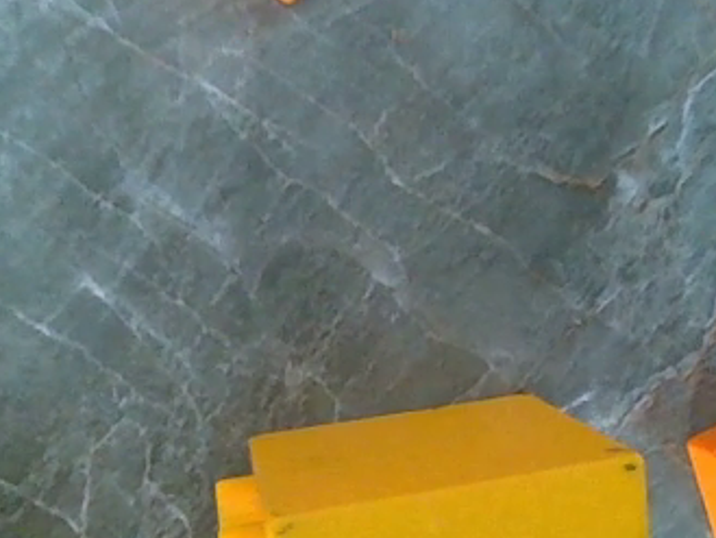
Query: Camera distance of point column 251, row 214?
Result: 10.7 cm.
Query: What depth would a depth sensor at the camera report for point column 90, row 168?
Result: 10.3 cm.
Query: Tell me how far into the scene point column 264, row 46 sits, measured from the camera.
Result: 10.6 cm.
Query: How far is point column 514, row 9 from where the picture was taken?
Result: 11.1 cm.
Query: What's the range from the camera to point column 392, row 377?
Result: 11.2 cm.
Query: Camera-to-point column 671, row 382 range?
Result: 11.9 cm.
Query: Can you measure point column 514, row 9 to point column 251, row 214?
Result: 4.3 cm.
